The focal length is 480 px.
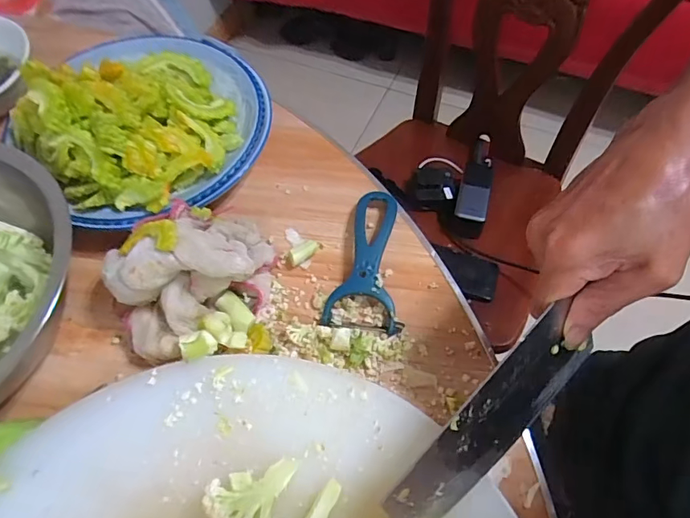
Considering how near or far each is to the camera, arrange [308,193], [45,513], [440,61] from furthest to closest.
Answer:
[440,61]
[308,193]
[45,513]

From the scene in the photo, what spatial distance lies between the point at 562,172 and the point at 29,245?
32.97 inches

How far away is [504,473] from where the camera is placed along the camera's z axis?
327 mm

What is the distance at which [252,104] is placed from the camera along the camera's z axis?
19.59 inches

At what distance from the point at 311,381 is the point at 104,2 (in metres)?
0.835

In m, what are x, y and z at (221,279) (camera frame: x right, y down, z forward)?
(-0.096, 0.017, 0.378)

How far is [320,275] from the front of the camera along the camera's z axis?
0.425 meters

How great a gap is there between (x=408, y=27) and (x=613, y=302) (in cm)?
139.4

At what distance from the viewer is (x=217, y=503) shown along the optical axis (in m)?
0.284

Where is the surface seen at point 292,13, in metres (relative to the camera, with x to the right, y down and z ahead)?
(-0.160, -0.773, 1.575)

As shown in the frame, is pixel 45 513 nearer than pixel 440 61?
Yes

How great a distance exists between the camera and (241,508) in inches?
11.04

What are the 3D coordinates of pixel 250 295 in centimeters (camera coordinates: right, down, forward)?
(-7.9, 3.1, 40.6)

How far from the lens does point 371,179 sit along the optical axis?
471 mm

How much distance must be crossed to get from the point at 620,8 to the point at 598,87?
536mm

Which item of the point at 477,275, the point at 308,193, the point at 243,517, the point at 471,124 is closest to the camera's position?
the point at 243,517

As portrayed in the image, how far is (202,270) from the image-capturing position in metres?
0.360

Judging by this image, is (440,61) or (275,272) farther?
(440,61)

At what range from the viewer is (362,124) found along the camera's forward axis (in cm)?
168.9

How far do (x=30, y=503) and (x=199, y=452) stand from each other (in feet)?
0.354

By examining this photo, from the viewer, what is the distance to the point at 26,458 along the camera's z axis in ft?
1.072

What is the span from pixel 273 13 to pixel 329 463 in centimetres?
160.7
